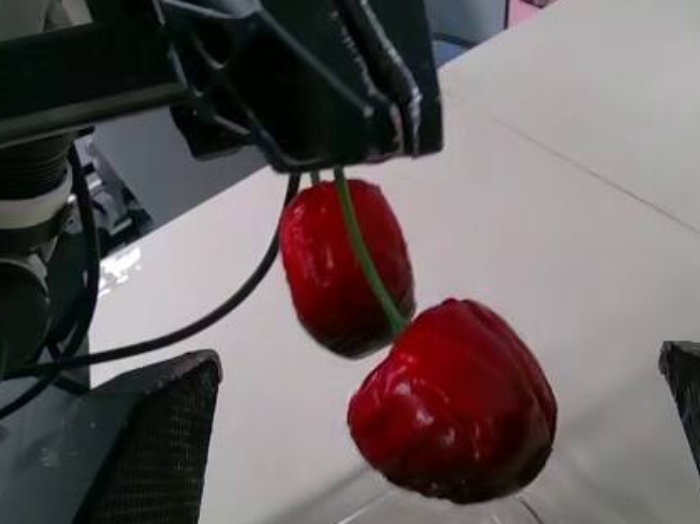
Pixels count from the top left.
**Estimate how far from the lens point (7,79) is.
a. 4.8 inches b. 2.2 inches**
a

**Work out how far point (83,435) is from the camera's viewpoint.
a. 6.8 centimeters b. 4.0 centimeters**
a

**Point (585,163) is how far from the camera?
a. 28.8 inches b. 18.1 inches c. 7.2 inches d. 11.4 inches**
b

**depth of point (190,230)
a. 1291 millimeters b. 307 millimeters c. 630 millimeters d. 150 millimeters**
c

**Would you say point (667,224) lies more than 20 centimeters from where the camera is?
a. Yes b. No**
a

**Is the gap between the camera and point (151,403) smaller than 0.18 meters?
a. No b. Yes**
b

